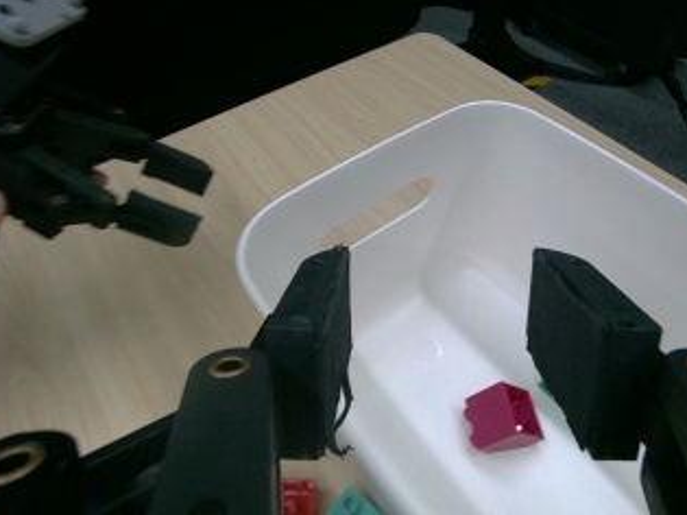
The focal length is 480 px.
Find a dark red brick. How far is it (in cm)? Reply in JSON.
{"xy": [502, 417], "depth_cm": 27.4}
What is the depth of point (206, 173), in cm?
30.3
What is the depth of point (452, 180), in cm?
29.9
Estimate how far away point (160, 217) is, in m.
0.256
